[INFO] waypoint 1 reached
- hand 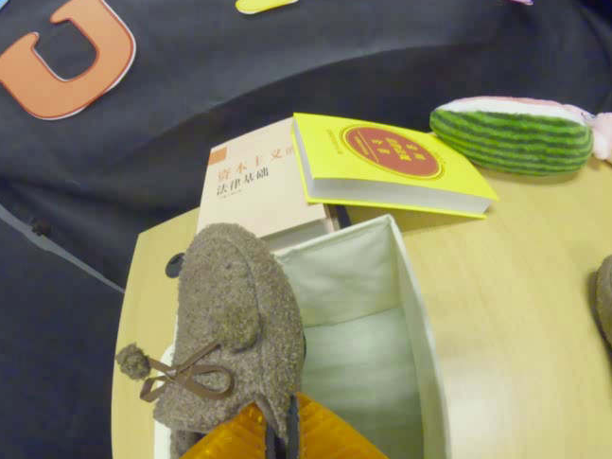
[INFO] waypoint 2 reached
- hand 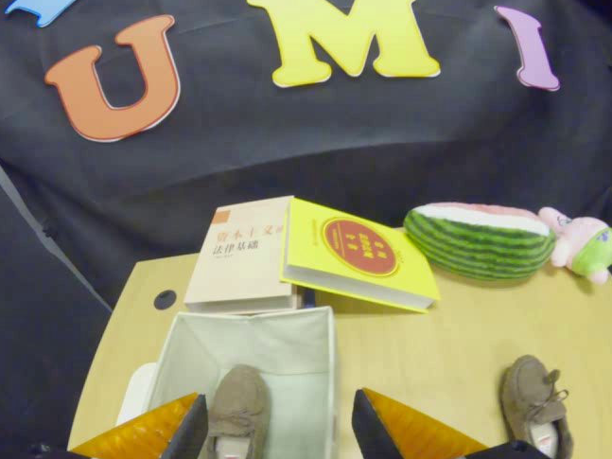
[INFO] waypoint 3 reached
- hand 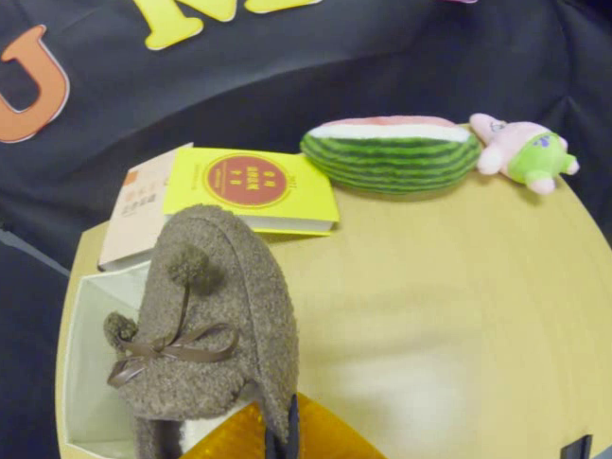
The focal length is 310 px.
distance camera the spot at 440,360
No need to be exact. 33 cm.
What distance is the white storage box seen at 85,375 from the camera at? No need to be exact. 27 cm.
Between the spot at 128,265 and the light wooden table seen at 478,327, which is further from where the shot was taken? The spot at 128,265.
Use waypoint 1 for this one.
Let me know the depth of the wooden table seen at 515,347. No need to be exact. 25 cm.
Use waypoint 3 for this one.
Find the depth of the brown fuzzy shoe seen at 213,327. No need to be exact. 12 cm.
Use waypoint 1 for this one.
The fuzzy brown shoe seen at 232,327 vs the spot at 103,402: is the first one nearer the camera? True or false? True.
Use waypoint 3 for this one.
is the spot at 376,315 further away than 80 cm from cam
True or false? False.
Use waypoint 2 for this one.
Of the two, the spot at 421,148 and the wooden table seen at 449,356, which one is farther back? The spot at 421,148.
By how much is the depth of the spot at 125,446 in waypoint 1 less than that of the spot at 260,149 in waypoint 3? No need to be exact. 42 cm.
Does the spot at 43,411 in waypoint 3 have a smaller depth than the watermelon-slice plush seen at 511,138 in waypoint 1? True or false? False.
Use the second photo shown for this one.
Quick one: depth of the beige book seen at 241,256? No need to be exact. 47 cm.
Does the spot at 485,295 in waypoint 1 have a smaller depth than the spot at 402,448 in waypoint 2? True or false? False.
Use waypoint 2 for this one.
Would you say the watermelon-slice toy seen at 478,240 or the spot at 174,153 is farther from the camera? The spot at 174,153.
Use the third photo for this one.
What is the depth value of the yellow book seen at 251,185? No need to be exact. 47 cm.
